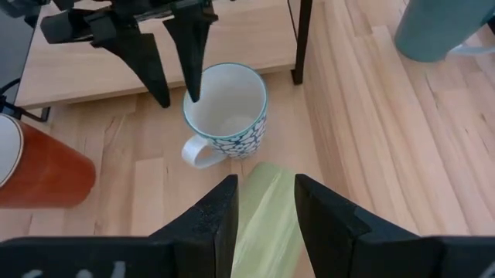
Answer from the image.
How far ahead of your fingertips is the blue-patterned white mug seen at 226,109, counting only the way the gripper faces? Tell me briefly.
180 mm more.
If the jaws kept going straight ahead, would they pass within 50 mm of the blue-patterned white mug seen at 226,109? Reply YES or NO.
YES
